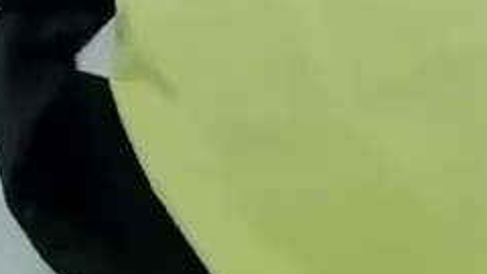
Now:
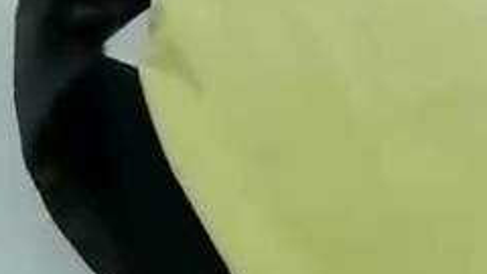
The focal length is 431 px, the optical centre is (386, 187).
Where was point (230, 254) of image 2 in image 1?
[220, 269]
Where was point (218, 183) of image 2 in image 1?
[200, 195]
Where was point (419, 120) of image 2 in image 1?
[405, 103]
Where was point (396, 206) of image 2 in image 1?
[387, 199]
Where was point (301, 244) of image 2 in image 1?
[291, 250]
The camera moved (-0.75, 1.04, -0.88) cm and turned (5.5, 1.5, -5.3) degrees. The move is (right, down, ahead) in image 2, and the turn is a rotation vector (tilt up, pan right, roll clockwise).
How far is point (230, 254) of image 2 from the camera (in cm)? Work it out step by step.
In image 1: (220, 269)
Lens distortion: too large to triangulate
Depth ≈ 12.6 cm
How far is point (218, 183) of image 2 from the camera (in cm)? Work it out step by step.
In image 1: (200, 195)
Lens distortion: too large to triangulate
Depth ≈ 13.7 cm
